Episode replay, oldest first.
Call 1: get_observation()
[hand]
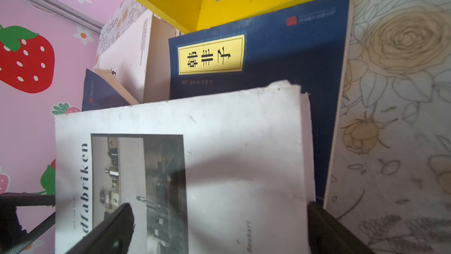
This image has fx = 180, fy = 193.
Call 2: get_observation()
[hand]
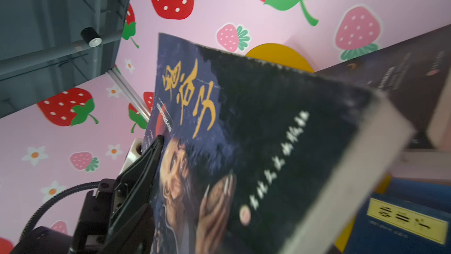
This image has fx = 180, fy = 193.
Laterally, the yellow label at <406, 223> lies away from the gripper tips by 29.7 cm to the right.
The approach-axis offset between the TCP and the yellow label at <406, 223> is 11.0 cm.
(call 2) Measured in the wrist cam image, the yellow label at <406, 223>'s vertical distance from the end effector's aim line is 18.4 cm down.
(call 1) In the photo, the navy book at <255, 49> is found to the right of the gripper.
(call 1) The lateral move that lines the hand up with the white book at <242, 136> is 1.2 cm to the right.
